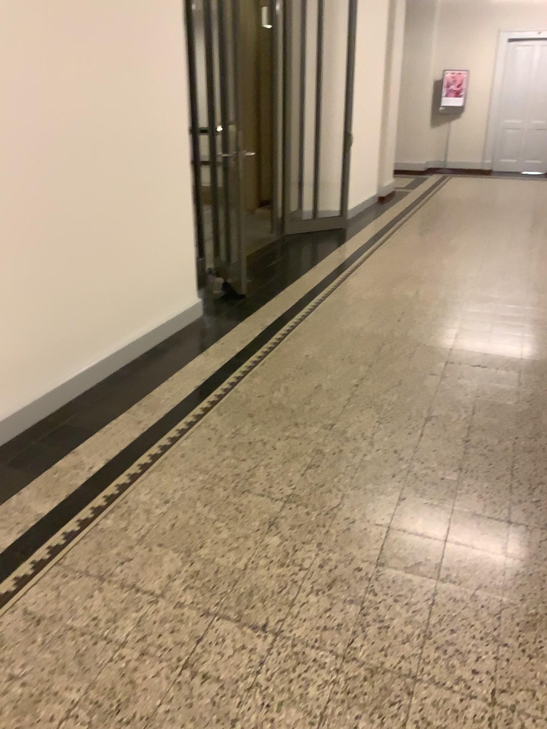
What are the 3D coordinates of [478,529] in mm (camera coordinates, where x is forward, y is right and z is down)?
(2205, 747, 627)

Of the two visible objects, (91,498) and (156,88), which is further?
(156,88)

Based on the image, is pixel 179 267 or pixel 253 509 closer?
pixel 253 509

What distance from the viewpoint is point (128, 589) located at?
1935 millimetres

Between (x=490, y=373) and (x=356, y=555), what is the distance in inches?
68.6

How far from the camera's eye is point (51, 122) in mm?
2746

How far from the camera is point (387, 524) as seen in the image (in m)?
2.24

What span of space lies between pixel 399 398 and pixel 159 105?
2.14 m

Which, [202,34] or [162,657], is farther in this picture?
[202,34]

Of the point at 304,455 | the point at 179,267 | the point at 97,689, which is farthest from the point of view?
the point at 179,267

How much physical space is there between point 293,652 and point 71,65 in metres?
2.63

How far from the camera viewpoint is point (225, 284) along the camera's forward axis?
466cm

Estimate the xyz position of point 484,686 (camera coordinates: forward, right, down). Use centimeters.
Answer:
(162, 56, 88)

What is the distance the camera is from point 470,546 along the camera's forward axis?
2.12 meters

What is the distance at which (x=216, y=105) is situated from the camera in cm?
407

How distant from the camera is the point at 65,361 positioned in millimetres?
3094

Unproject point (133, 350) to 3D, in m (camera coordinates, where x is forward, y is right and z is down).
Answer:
(3.65, -0.83, -0.04)

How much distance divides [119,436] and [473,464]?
158 centimetres

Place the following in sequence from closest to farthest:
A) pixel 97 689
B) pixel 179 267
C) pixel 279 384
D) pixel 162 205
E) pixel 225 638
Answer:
pixel 97 689 → pixel 225 638 → pixel 279 384 → pixel 162 205 → pixel 179 267

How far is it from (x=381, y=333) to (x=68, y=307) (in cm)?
197

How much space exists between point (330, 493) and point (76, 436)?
1217 mm

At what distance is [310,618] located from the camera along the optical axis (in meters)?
1.83

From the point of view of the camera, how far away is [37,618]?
5.98 feet
